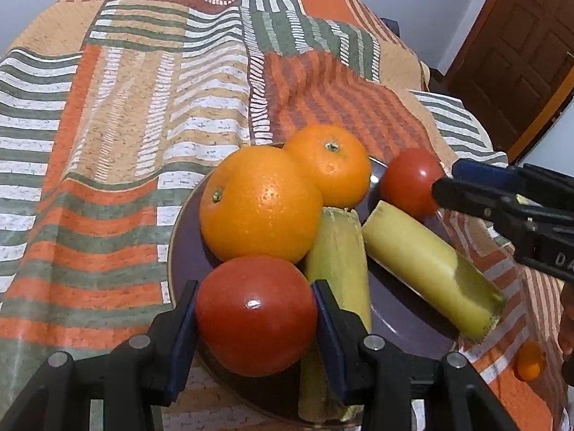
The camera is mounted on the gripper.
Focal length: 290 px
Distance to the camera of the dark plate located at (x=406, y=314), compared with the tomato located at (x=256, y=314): farther.
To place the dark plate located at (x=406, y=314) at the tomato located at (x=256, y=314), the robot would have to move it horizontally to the left in the image.
